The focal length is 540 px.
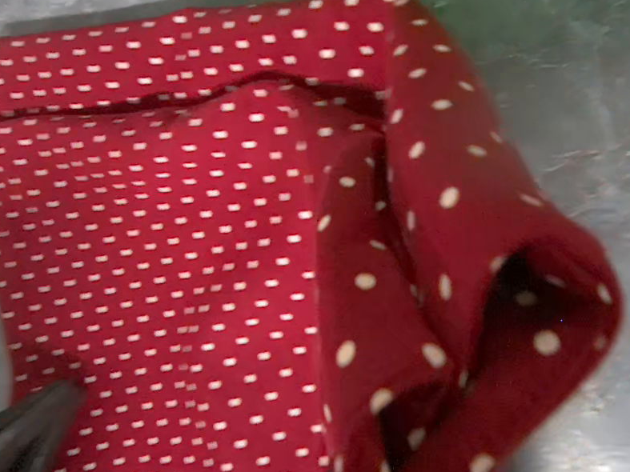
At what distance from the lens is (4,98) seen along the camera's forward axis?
1.018ft

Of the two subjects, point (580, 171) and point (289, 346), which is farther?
point (289, 346)

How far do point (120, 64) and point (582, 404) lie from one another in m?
0.256

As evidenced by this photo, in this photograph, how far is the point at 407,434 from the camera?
85 mm

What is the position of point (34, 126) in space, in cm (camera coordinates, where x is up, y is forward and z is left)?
(5.5, 29.8, 14.4)

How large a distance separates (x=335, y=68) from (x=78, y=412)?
0.224 metres

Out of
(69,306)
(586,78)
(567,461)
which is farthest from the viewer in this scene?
(69,306)

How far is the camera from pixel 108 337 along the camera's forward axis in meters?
0.309

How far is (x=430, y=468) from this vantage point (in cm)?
8.2

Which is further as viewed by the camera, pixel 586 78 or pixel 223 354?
pixel 223 354

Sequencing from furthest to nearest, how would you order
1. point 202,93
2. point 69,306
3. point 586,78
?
1. point 69,306
2. point 202,93
3. point 586,78

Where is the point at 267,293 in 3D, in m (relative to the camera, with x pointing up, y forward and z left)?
(-0.023, 0.261, 0.020)

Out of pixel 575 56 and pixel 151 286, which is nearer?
pixel 575 56

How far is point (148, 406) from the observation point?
1.001 ft

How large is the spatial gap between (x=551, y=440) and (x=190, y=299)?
0.578 ft

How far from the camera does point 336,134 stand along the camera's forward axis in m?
0.216

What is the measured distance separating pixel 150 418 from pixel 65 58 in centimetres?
17.7

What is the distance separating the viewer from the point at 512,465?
231 millimetres

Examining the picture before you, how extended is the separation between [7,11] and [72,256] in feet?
0.446

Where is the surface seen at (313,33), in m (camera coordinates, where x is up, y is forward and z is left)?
(0.082, 0.225, 0.000)

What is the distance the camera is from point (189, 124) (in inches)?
10.05

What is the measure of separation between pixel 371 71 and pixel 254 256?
98 millimetres

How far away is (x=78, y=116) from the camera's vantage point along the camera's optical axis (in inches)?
11.54
